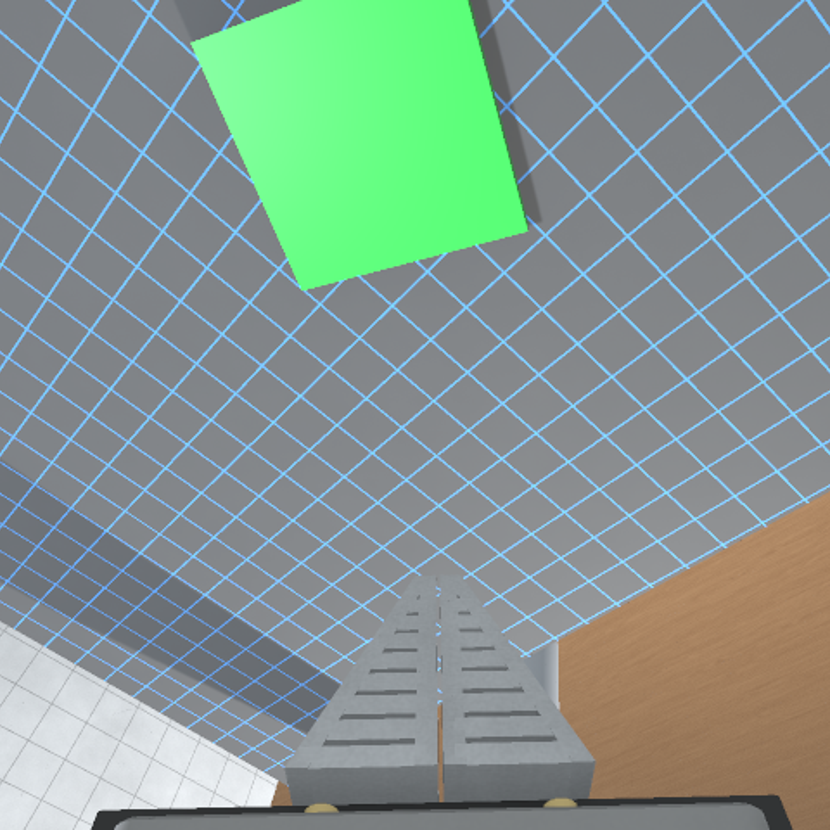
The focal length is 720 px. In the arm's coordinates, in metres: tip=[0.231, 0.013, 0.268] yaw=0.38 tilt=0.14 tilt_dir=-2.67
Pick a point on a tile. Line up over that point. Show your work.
Tile: pixel (367, 132)
Going straight down, the gripper lands at: (496, 238)
Gap right in the picture: about -0.054 m
Gap up in the picture: about 0.046 m
Picture right, in the arm's axes = (cos(yaw), sin(yaw)) = (cos(0.38), sin(0.38)) = (0.929, 0.371)
Picture up, in the arm's axes = (-sin(yaw), cos(yaw)) = (-0.371, 0.929)
Move = gap right * picture right + gap up * picture up = -0.054 * (0.929, 0.371) + 0.046 * (-0.371, 0.929) = (-0.067, 0.023) m
New position = tip + move = (0.231, 0.013) + (-0.067, 0.023) = (0.164, 0.036) m
Distance to move = sqrt((-0.067)^2 + 0.023^2) = 0.071 m
Already lined up (within 0.02 m)? 0.071 >= 0.02, so no
